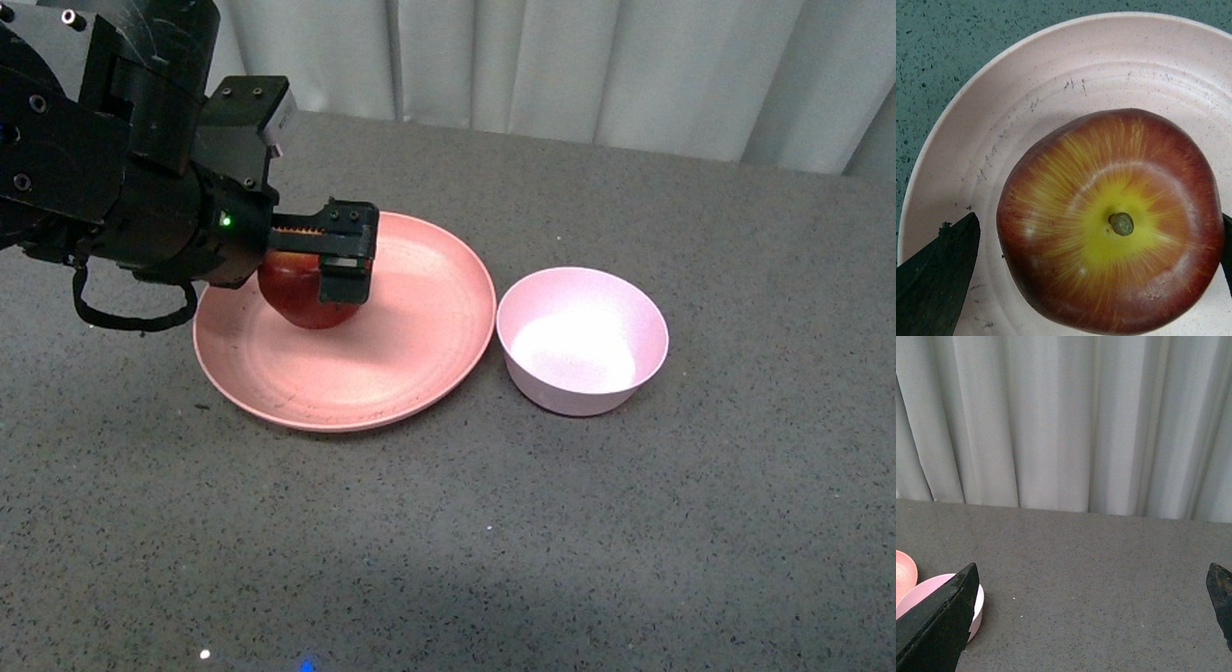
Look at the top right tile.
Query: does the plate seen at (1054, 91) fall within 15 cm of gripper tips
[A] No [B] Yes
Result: B
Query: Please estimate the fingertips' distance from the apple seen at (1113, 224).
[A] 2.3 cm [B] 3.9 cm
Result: A
